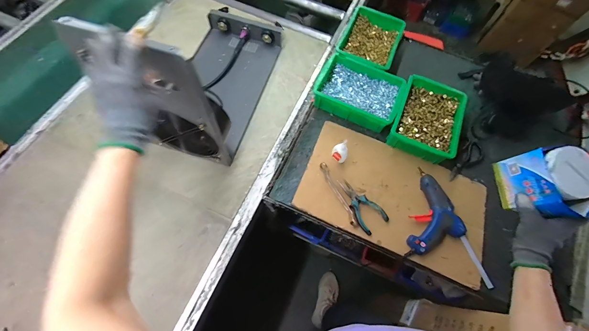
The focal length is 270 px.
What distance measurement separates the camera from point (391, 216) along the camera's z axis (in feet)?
2.283

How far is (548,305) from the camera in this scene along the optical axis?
0.436 meters

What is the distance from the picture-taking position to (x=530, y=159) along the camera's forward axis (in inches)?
18.41

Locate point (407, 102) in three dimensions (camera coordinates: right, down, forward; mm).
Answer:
(335, -188, 802)

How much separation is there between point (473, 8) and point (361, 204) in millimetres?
1883

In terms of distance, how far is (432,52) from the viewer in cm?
92.5

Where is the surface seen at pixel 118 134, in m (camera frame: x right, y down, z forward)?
(-0.229, -0.040, 0.352)

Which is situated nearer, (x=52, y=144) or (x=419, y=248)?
(x=419, y=248)

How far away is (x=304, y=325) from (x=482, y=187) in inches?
38.37

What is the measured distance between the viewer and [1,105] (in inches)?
31.80

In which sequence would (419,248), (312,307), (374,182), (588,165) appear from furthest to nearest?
1. (312,307)
2. (374,182)
3. (419,248)
4. (588,165)

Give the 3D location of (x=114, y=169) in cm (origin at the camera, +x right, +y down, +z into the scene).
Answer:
(-22.2, 0.4, 33.3)

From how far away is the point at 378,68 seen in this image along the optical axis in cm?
81.8

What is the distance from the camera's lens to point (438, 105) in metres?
0.810

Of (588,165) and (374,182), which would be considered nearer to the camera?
(588,165)

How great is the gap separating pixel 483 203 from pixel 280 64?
0.736 m

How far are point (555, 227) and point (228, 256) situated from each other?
0.654 metres

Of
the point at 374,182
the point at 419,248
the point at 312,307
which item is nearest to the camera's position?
the point at 419,248

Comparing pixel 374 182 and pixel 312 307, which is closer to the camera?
pixel 374 182

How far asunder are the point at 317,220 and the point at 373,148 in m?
0.265

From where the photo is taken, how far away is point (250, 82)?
0.896 metres

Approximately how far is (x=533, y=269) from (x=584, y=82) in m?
1.835

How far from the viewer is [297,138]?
0.796 metres
